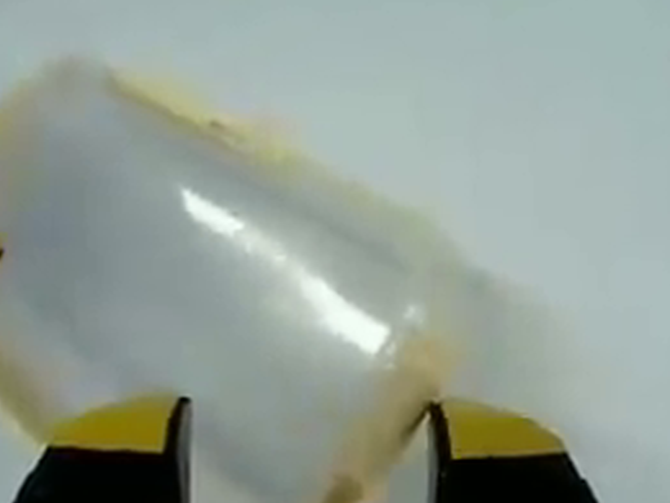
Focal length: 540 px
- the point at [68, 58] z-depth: 10.9 in.
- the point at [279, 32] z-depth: 9.4 in.
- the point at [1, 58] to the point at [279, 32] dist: 8.1 in.
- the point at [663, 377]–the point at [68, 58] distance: 13.1 in.
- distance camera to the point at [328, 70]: 8.9 in.
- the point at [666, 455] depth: 6.3 in.
